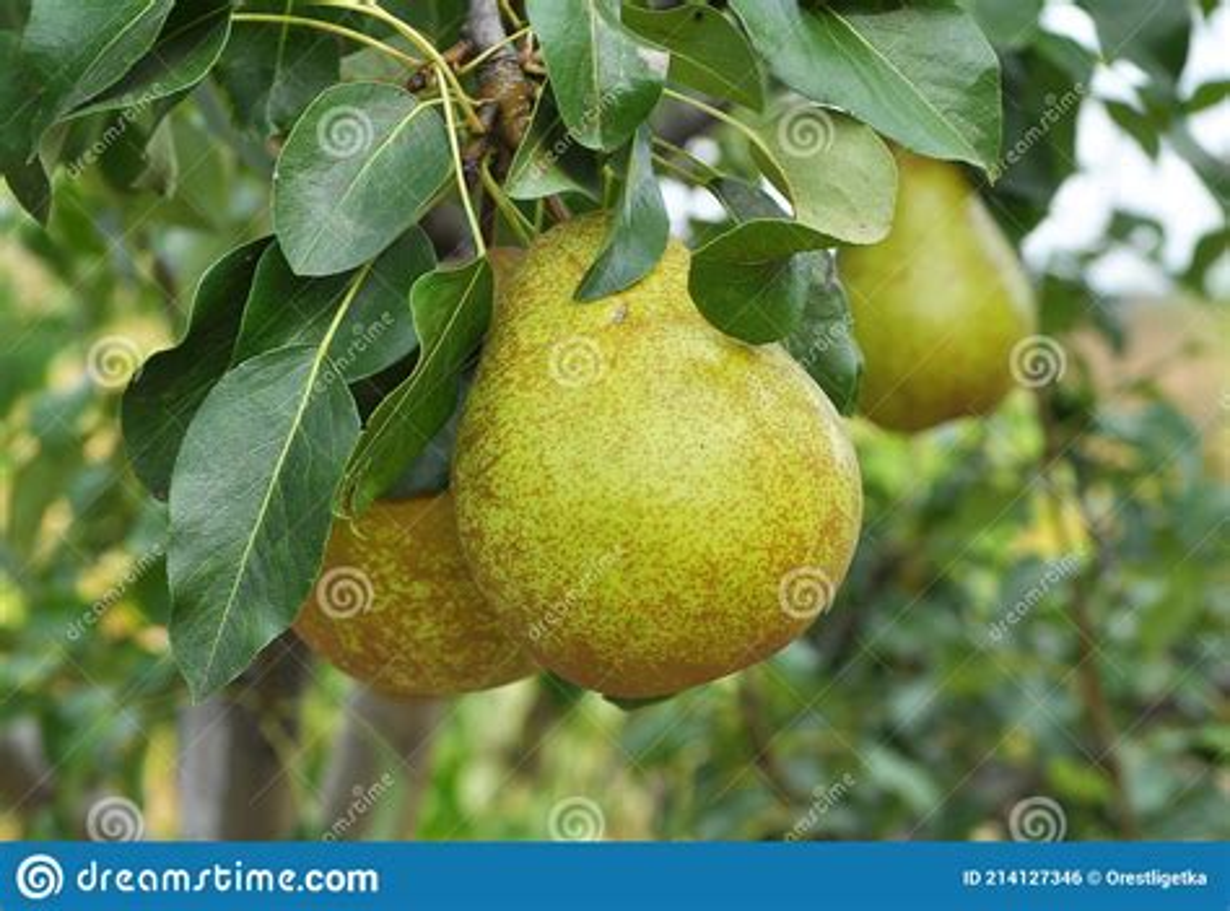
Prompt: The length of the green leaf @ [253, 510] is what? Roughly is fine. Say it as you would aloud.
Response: Eight centimetres.

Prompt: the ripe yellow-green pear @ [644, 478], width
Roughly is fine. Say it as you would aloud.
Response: Eight centimetres.

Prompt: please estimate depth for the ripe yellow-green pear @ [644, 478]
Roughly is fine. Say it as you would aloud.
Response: Sixty-two centimetres.

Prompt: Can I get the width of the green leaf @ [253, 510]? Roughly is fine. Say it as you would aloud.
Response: Three centimetres.

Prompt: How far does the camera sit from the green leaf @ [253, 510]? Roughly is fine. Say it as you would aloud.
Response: Sixty-three centimetres.

